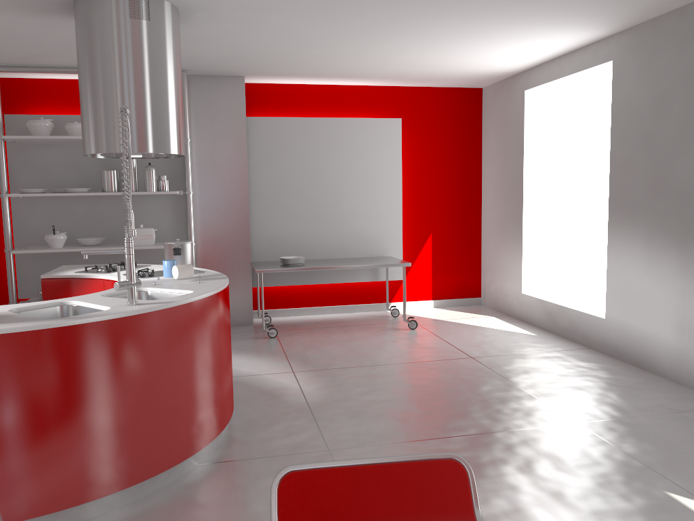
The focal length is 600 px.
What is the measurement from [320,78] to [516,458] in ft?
14.9

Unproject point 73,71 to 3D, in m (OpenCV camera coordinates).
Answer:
(-2.54, -1.75, 5.57)

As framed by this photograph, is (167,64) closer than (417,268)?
Yes

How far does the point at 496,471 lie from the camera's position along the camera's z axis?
297 centimetres

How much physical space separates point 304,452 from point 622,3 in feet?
11.5

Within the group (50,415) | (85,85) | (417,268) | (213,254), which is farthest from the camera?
(417,268)

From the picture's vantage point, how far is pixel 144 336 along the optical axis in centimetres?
269

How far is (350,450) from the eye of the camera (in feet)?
10.6

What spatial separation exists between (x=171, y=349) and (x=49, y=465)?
683 mm

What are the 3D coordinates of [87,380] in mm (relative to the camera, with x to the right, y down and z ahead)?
(-1084, 499, 2507)

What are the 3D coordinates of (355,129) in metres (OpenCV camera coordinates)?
(0.09, -1.43, 6.54)

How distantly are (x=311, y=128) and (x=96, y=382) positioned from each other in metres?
4.40

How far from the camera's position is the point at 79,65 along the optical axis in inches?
148

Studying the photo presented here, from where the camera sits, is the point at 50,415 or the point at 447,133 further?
the point at 447,133

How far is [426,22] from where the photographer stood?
4363mm

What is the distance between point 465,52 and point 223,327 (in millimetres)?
3436

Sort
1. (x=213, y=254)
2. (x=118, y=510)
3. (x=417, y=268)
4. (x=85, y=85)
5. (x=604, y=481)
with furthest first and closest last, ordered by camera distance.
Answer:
1. (x=417, y=268)
2. (x=213, y=254)
3. (x=85, y=85)
4. (x=604, y=481)
5. (x=118, y=510)

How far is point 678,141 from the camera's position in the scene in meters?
4.17

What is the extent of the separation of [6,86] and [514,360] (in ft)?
18.2

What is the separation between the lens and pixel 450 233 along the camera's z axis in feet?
23.7

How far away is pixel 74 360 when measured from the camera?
2469 mm

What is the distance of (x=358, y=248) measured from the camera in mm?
6681

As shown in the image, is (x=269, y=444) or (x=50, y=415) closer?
(x=50, y=415)
